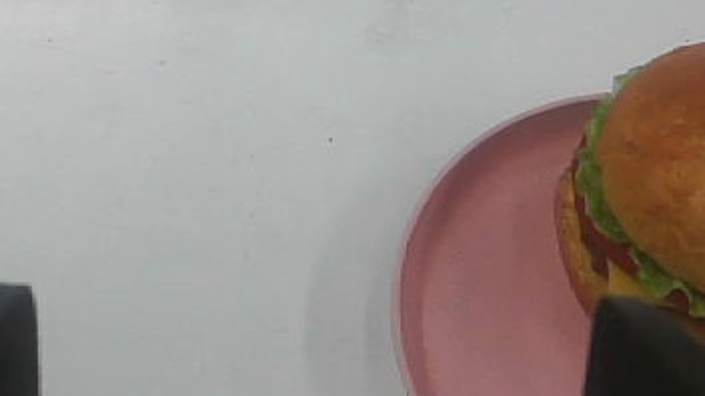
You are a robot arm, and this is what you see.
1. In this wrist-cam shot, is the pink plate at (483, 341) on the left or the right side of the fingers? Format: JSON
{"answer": "right"}
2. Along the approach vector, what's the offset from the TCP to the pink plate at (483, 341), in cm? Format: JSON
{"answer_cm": 22.1}
